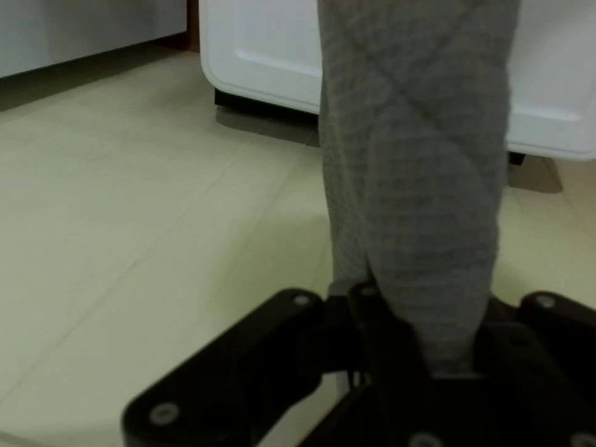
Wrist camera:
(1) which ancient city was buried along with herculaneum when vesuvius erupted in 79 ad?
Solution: pompeii was buried in that eruption too.
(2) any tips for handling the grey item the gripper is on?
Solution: keep a firm grip and lift it slowly so it doesn't slip or snag in the gripper's joints.
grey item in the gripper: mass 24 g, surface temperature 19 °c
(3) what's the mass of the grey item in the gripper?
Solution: its mass is 24 g.
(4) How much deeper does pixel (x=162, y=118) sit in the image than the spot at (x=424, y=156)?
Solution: Estimated 68.1 centimetres.
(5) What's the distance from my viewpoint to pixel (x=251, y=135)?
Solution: Around 76.8 centimetres.
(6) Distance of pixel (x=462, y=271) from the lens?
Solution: Approximately 10.7 centimetres.
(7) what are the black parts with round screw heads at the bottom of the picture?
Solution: they look like the fingers and linkages of a gripper.
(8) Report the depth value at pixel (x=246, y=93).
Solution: Around 65.6 centimetres.
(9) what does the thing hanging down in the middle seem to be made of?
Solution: it looks like a soft woven fabric with a waffle-like texture.
